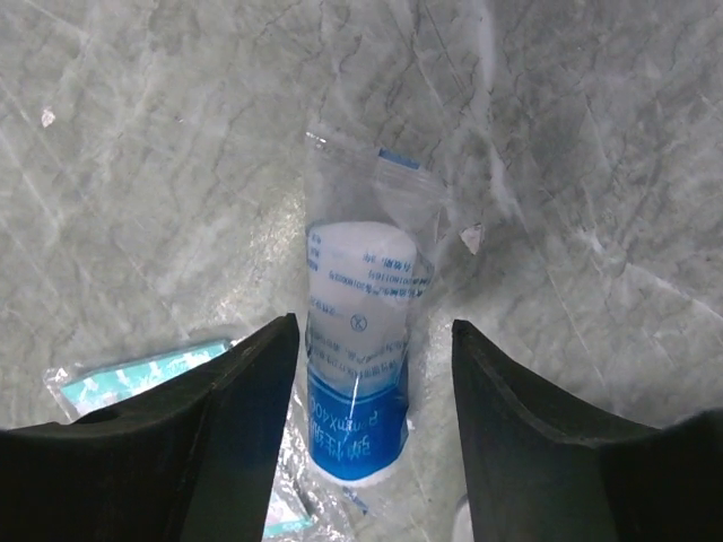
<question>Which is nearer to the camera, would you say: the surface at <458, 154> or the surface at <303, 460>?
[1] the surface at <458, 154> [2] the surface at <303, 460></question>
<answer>[1]</answer>
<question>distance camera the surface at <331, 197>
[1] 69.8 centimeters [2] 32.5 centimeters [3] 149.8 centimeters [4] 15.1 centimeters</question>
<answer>[4]</answer>
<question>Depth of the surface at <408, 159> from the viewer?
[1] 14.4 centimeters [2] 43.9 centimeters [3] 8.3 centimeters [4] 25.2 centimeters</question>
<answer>[1]</answer>
